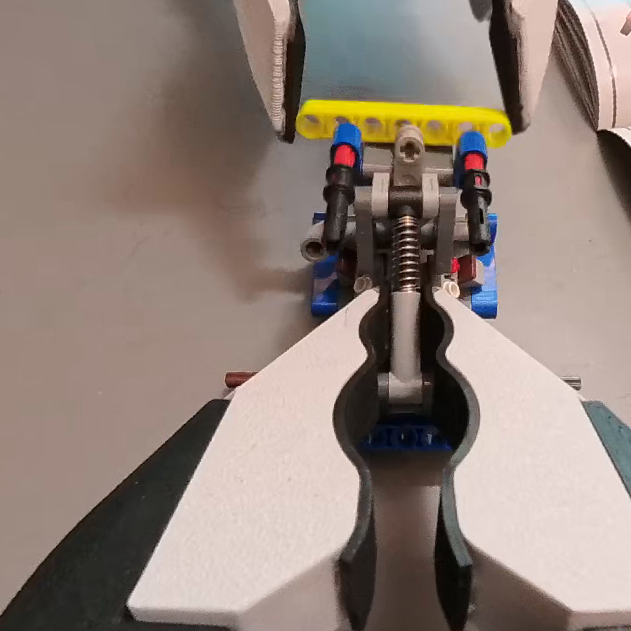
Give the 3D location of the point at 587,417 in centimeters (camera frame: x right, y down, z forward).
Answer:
(4.4, 1.6, 8.4)

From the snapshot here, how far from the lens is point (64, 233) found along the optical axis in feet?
0.690

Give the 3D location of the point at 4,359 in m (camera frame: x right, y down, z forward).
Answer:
(-0.090, 0.014, 0.188)

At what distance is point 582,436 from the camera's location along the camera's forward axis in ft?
0.265

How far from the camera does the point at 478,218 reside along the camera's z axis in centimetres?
13.1

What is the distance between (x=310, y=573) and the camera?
67 mm

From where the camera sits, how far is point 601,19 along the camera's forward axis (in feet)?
0.744

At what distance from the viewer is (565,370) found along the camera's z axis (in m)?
0.171

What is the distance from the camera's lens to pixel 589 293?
7.26 inches

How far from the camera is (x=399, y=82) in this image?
24.0 centimetres

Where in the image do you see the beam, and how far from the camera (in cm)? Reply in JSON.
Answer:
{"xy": [400, 124], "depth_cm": 14.8}
